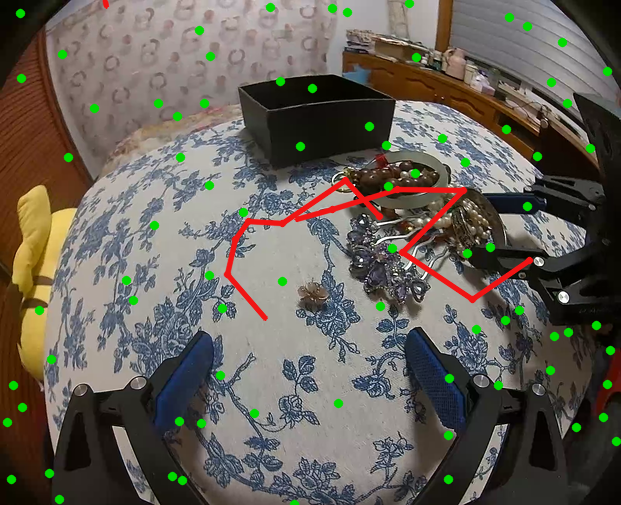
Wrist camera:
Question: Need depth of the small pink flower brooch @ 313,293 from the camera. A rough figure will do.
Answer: About 5 in.

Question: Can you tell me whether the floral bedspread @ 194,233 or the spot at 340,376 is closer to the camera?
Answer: The spot at 340,376.

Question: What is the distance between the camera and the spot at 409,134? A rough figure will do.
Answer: About 10 in.

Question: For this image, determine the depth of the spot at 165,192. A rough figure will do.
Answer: About 8 in.

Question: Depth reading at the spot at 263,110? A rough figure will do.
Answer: About 6 in.

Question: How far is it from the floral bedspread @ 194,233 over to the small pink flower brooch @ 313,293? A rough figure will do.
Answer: About 4 in.

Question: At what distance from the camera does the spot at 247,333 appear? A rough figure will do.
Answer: About 5 in.

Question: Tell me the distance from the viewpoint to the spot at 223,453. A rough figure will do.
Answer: About 3 in.

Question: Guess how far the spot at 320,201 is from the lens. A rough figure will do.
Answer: About 7 in.

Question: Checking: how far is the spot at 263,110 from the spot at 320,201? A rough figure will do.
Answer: About 3 in.

